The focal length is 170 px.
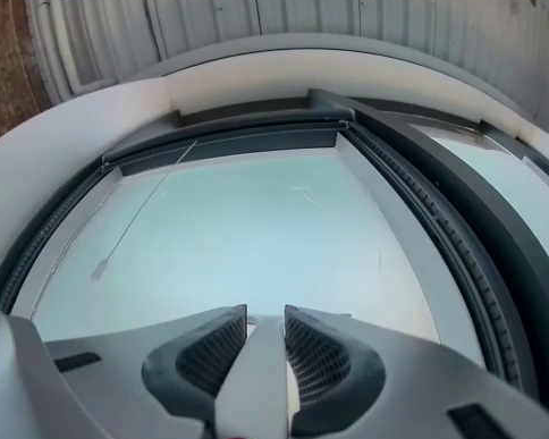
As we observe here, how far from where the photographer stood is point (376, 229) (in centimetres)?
26.0

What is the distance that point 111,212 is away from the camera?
1.215 feet

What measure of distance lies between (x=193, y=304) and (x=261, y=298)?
0.091m

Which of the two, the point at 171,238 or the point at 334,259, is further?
the point at 171,238

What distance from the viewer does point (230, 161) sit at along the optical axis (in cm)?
48.1

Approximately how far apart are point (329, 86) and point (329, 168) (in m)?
0.918

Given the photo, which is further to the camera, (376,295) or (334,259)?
(334,259)

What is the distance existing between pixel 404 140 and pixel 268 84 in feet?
3.320

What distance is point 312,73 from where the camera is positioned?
87.0 centimetres

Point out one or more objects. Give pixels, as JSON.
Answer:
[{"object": "white handle", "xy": [251, 385]}]

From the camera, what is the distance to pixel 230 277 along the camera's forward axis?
223mm

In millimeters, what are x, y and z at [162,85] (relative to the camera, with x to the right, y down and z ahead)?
(-716, -879, 820)

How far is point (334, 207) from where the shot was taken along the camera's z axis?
307 millimetres

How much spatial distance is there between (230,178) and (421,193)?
38.4cm

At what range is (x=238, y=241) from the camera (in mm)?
268

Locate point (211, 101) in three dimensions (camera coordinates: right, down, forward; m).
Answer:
(-0.413, -0.793, 0.973)

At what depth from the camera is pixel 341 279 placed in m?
0.209

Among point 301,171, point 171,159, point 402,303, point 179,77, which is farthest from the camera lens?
point 179,77
